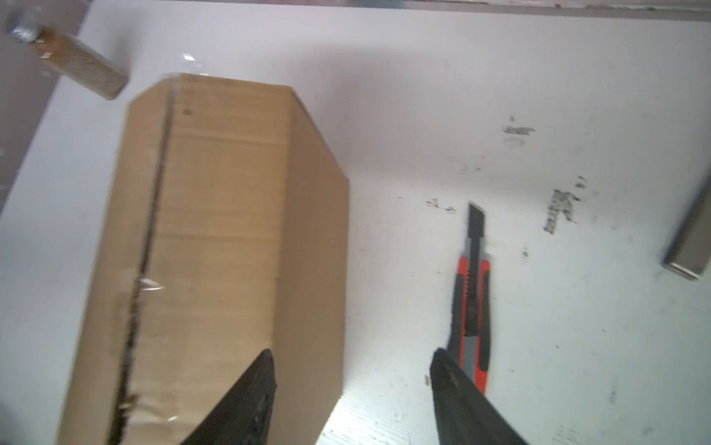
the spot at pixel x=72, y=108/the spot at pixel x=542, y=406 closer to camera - the spot at pixel x=542, y=406
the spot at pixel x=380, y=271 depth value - 28.5 centimetres
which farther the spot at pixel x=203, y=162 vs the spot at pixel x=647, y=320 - the spot at pixel x=647, y=320
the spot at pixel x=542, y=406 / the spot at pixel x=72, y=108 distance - 79.2 centimetres
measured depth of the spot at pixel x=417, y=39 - 32.9 centimetres
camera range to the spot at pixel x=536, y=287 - 25.1 centimetres
